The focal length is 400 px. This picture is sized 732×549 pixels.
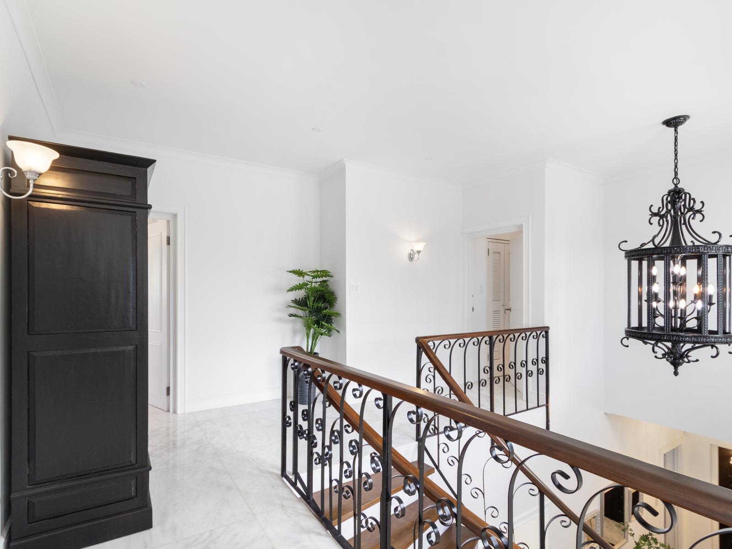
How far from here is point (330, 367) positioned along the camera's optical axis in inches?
82.0

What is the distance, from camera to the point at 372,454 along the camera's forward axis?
1.84m

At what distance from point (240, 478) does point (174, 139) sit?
9.86ft

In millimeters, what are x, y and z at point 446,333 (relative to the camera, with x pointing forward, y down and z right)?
(5344, 783, 1069)

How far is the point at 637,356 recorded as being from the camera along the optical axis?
186 inches

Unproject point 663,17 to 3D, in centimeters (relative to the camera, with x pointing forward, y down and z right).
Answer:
(211, -135, 156)

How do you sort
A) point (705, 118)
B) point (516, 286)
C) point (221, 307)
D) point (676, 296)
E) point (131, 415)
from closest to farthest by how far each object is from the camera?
point (131, 415) < point (676, 296) < point (705, 118) < point (221, 307) < point (516, 286)

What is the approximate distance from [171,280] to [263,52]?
8.63ft

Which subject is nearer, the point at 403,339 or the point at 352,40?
the point at 352,40

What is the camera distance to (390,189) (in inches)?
189

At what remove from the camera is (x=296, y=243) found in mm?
4762

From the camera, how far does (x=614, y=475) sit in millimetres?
949

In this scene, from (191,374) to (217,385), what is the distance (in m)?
0.29

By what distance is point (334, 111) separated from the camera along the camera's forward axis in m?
3.21

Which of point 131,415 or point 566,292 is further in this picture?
point 566,292

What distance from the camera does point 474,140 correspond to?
12.6ft

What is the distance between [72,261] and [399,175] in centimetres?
360

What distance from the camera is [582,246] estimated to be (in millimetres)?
4809

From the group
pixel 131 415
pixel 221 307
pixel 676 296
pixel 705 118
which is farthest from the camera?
pixel 221 307

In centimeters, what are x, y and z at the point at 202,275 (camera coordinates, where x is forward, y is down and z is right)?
(420, 1, -171)

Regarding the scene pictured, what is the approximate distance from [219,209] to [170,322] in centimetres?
127

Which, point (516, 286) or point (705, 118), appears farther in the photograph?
point (516, 286)

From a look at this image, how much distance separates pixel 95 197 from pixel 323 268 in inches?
115
